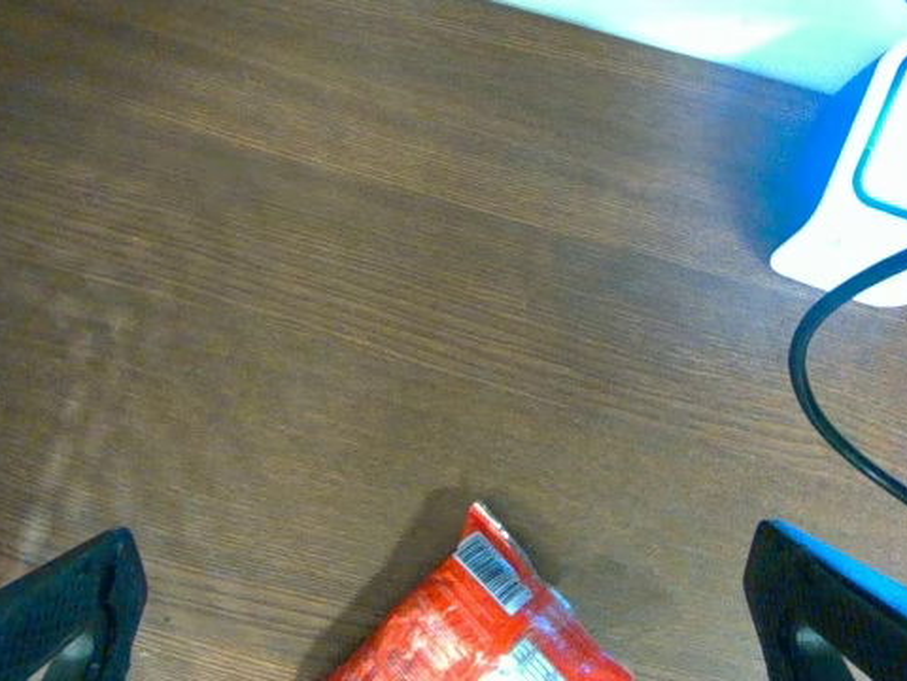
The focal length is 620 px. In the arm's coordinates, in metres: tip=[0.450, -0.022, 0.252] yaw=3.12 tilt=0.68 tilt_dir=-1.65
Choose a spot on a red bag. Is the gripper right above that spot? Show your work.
Red bag: pixel (482, 625)
Spot straight below the gripper: (424, 502)
Offset right in the picture ≈ 0.028 m
Offset up in the picture ≈ -0.055 m
Picture right, in the arm's axes = (cos(yaw), sin(yaw)) = (cos(3.12), sin(3.12)) = (-1.000, 0.022)
Picture up, in the arm's axes = (-sin(yaw), cos(yaw)) = (-0.022, -1.000)
Move = offset right × picture right + offset up × picture up = 0.028 × (-1.000, 0.022) + (-0.055) × (-0.022, -1.000) = (-0.027, 0.056) m
Target = tip + move = (0.450, -0.022) + (-0.027, 0.056) = (0.423, 0.034) m
Distance to move = √((-0.027)² + 0.056²) = 0.062 m
Lined up (within 0.02 m)? 0.062 ≥ 0.02, so no
